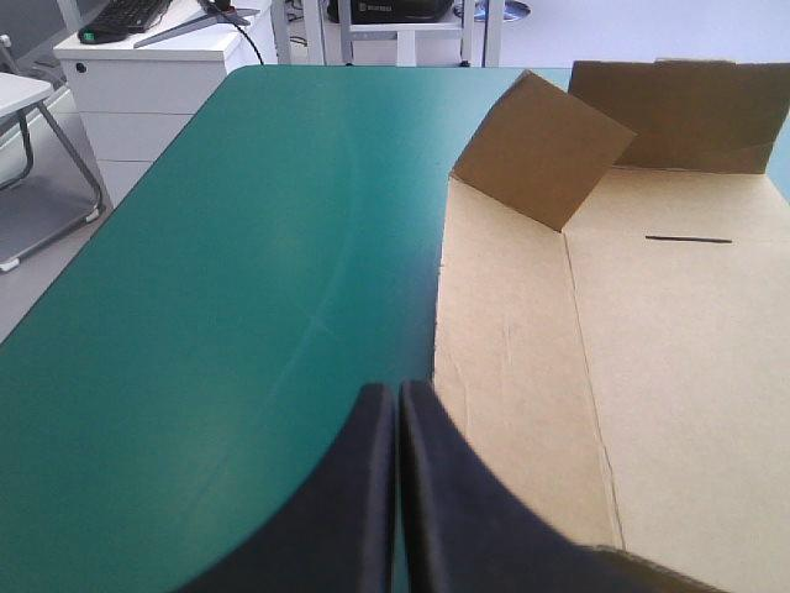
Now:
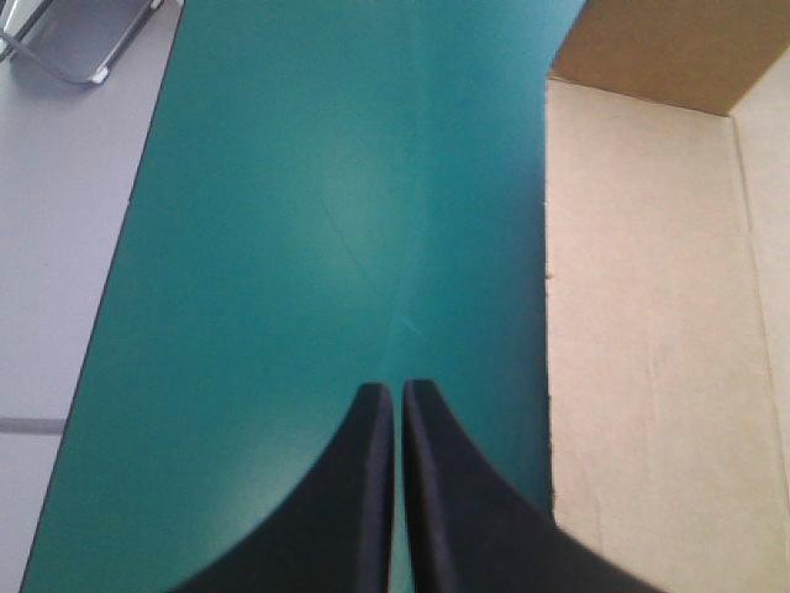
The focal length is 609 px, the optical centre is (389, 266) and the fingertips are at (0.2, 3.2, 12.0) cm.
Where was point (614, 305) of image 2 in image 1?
[483, 294]
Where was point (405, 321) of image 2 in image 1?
[322, 326]
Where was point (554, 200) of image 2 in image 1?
[448, 230]
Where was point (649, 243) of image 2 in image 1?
[508, 272]
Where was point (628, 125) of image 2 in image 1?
[498, 214]
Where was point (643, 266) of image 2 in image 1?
[504, 280]
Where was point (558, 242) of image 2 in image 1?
[449, 251]
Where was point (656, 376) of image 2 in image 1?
[509, 337]
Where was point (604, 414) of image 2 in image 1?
[473, 344]
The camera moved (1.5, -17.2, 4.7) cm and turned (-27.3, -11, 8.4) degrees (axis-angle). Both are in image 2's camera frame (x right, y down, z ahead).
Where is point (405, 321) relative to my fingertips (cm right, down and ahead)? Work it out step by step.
Match in image 1: (322, 326)
Lens distortion: small
Without the rotation = (322, 326) rotated by (27.3, 11, -8.4) degrees = (428, 25)
Disparity in y = 25 - 321 = -296 px
Pixels from centre = 25 - 266 = -241 px
Depth = (focal length * move down - pixels from centre * move ahead) / disparity = (609 * (-17.2) - (-241) * 4.7) / (-296) = (-10474.8 - (-1132.7)) / (-296) = -9342.1 / (-296) = 31.6 cm
Right of the camera = (x - centre x) * depth / focal length = (405 - 389) * 31.6 / 609 = 0.8 cm
Down from the camera = (y - centre y) * depth / focal length = (321 - 266) * 31.6 / 609 = 2.9 cm
Offset = (right, down, depth) - fingertips = (0.8, 2.9, 31.6) - (0.2, 3.2, 12.0) = (0.6, -0.3, 19.6) cm
Would closing now pinch that exact spot? no
